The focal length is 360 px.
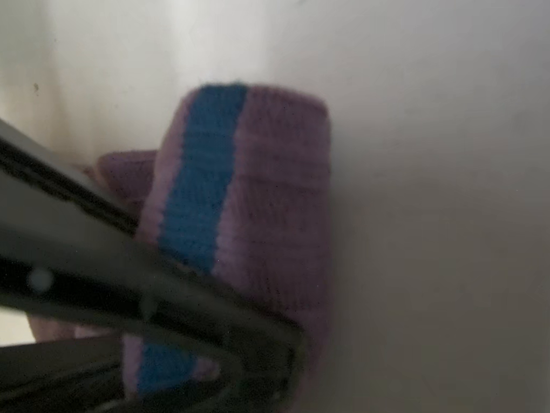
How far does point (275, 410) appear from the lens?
69mm

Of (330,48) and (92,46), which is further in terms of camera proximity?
(92,46)

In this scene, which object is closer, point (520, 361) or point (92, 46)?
point (520, 361)

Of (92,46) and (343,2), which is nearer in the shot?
(343,2)

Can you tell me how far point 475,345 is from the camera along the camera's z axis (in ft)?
0.218

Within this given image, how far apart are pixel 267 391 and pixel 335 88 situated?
53mm

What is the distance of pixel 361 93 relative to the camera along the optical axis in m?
0.065

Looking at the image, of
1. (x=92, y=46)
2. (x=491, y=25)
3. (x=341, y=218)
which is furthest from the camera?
(x=92, y=46)

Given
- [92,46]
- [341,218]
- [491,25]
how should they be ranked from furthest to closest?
[92,46] → [341,218] → [491,25]

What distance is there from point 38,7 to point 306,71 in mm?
114

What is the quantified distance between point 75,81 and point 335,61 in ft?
0.314

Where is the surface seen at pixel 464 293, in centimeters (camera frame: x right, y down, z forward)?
(3.1, 1.4, 6.5)

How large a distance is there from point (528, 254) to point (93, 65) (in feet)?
0.388

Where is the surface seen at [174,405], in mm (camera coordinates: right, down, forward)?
(-17, 31, 59)

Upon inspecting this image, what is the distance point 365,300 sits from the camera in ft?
0.251

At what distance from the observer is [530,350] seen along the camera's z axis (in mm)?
62

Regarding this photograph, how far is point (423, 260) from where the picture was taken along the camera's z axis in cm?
6.8

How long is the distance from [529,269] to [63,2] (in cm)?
13.9

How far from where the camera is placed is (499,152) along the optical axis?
57 millimetres

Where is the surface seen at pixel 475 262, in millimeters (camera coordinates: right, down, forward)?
(32, 8, 63)

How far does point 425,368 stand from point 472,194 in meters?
0.033

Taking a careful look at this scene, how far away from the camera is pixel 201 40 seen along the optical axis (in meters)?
0.082

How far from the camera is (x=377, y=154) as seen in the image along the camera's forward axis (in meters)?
0.067
